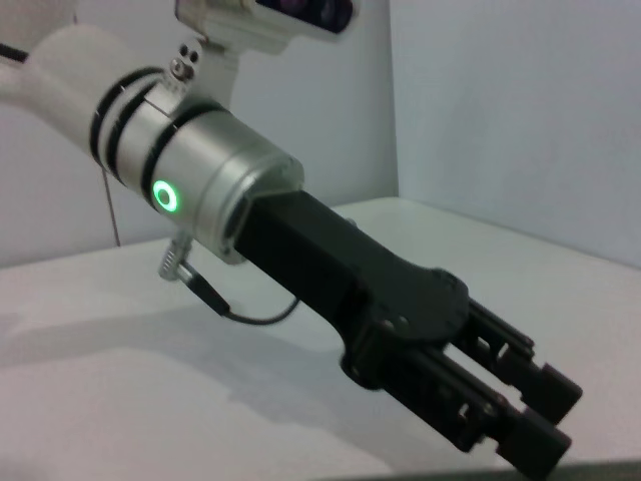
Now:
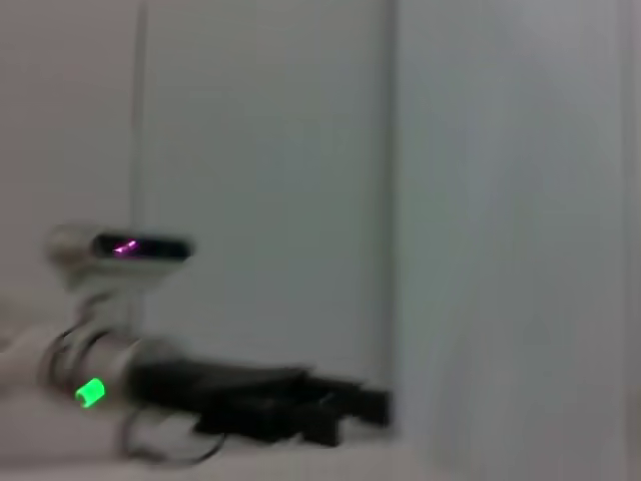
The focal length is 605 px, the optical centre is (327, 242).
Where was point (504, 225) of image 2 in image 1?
out of view
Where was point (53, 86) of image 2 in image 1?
out of view
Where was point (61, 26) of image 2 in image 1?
out of view
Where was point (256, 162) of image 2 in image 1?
out of view
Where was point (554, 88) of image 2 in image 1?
out of view
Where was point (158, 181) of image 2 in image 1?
out of view
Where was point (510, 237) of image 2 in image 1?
out of view
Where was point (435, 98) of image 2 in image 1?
out of view
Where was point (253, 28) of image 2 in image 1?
out of view
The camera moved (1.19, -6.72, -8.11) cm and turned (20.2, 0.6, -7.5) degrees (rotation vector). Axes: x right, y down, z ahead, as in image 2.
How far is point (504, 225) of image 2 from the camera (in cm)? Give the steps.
In image 1: out of view, so can't triangulate
Depth ~ 66.6 cm
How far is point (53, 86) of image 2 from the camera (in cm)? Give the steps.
In image 1: out of view, so can't triangulate
Depth ~ 68.2 cm
